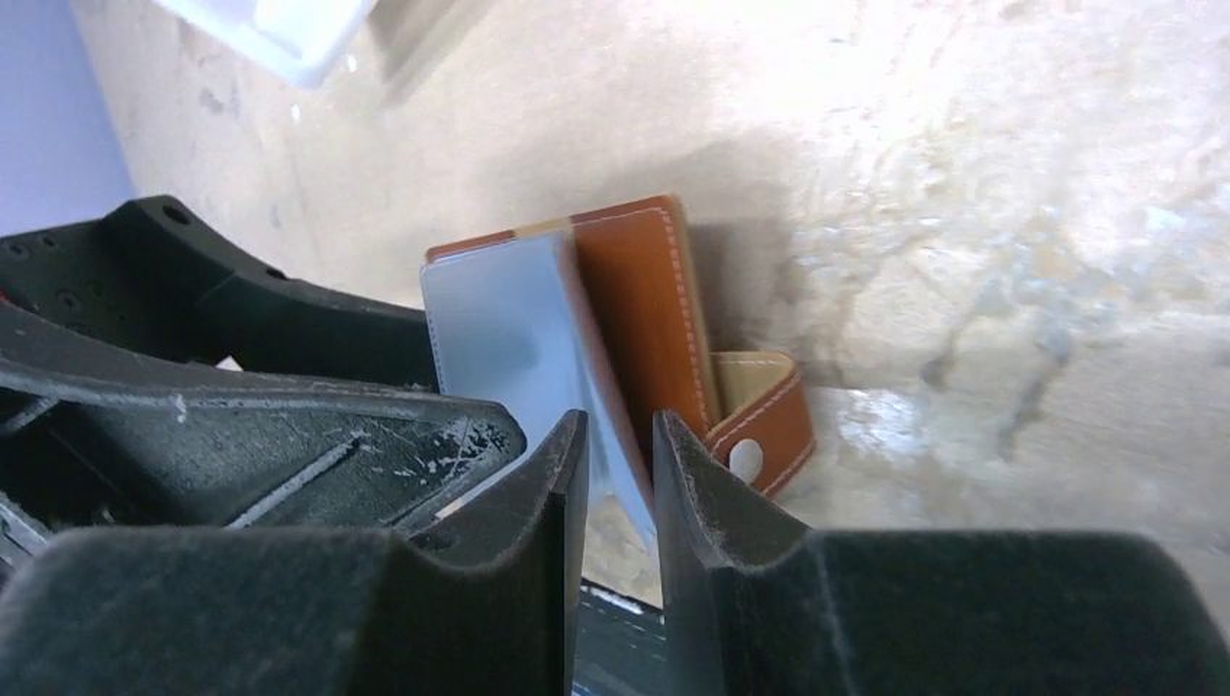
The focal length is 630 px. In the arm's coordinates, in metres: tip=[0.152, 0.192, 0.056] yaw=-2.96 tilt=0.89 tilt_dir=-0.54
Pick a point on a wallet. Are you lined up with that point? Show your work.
Wallet: pixel (731, 392)
Where the gripper would land, going straight down: (627, 419)
Gap right in the picture ≈ 0.010 m
Gap up in the picture ≈ 0.000 m
Picture right, in the arm's axes = (cos(yaw), sin(yaw)) = (cos(-2.96), sin(-2.96)) = (-0.984, -0.181)
Picture up, in the arm's axes = (-sin(yaw), cos(yaw)) = (0.181, -0.984)
Move = gap right × picture right + gap up × picture up = 0.010 × (-0.984, -0.181) + 0.000 × (0.181, -0.984) = (-0.010, -0.002) m
Goal = tip + move = (0.152, 0.192) + (-0.010, -0.002) = (0.142, 0.190) m
Length of the move = √((-0.010)² + (-0.002)²) = 0.010 m
Lined up (within 0.02 m)? 0.010 < 0.02, so yes
